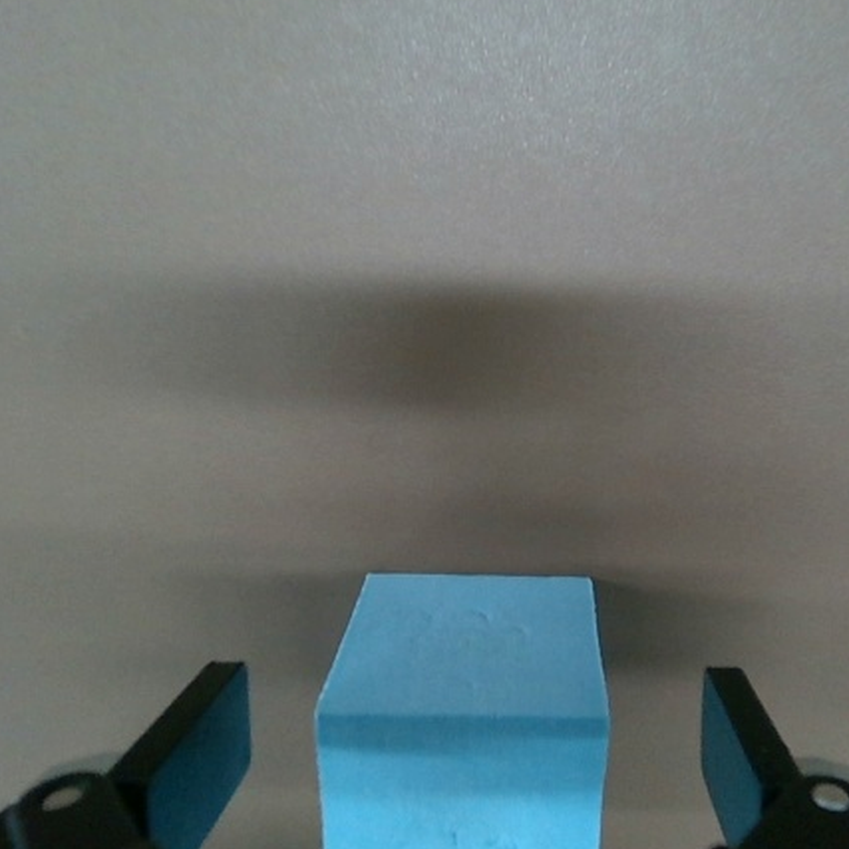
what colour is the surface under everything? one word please grey
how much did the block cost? can't tell from a photo
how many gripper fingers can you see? there are two gripper fingers.
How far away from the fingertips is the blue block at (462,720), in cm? It measures 2 cm.
